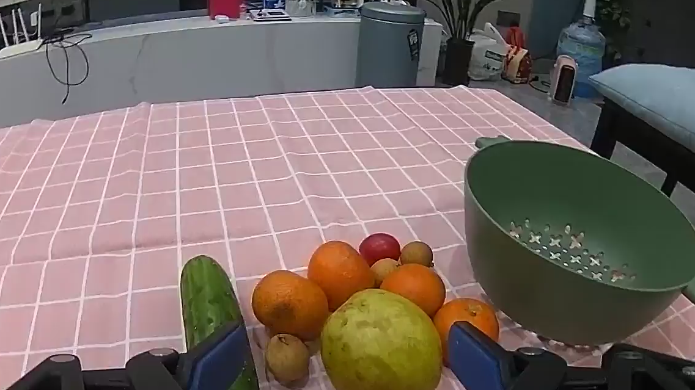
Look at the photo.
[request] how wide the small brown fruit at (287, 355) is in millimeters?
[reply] 25mm.
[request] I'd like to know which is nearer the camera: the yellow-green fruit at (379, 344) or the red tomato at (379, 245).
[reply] The yellow-green fruit.
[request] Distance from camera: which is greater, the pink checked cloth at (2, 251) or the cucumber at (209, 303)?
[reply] The pink checked cloth.
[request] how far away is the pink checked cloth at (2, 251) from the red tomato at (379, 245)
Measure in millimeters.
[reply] 331mm.
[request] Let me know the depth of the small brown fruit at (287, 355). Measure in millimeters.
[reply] 251mm.
